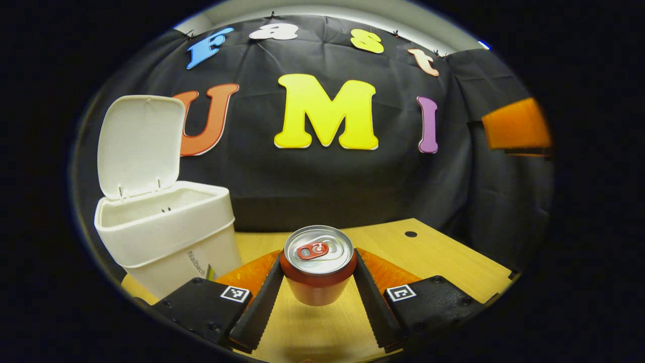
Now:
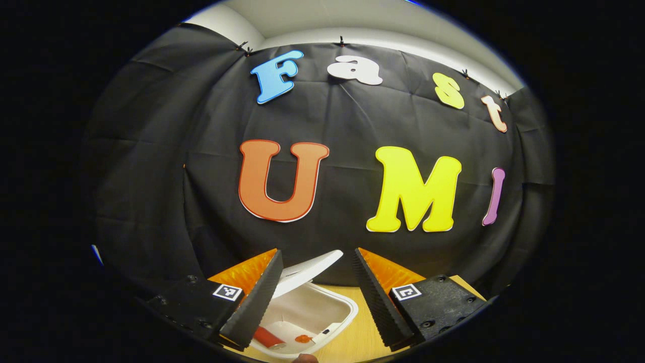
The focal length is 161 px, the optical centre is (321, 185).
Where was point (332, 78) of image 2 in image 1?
[252, 40]
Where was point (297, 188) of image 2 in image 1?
[209, 121]
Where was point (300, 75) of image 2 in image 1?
[226, 43]
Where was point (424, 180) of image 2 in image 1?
[331, 98]
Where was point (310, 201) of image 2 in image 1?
[220, 130]
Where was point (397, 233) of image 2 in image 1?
[311, 149]
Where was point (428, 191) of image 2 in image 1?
[337, 107]
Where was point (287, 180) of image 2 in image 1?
[202, 117]
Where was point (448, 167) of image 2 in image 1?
[359, 88]
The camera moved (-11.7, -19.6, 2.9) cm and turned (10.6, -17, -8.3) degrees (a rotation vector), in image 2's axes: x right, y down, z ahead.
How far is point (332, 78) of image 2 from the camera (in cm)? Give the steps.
In image 1: (252, 40)
Lens distortion: too large to triangulate
Estimated depth ~ 51.2 cm
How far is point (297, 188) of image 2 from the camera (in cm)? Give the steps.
In image 1: (209, 121)
Lens distortion: too large to triangulate
Estimated depth ~ 47.1 cm
